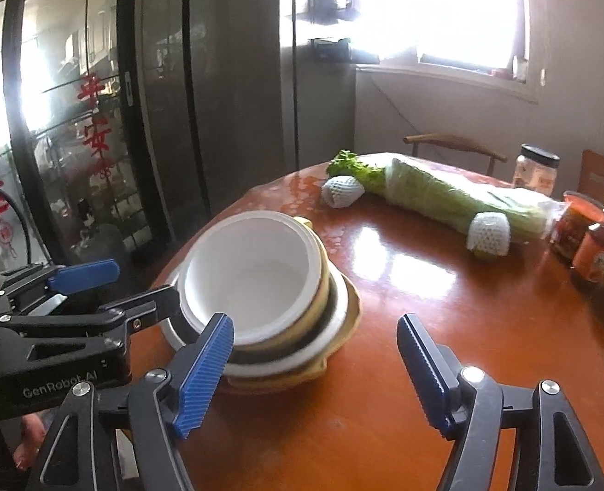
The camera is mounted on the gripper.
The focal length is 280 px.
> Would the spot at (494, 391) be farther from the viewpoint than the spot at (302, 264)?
nope
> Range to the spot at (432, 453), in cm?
approximately 15.8 centimetres
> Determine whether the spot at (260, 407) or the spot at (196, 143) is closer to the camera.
the spot at (260, 407)
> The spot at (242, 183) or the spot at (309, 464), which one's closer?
the spot at (309, 464)
